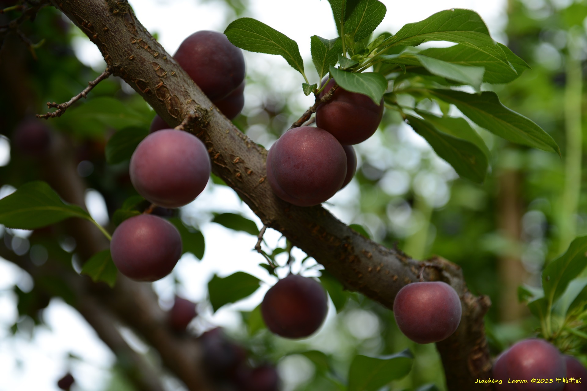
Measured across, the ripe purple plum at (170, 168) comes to 43 mm.
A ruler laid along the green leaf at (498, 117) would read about 95 mm.
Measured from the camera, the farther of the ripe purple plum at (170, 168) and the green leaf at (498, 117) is the green leaf.
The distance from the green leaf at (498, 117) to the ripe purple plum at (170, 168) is 223 mm.
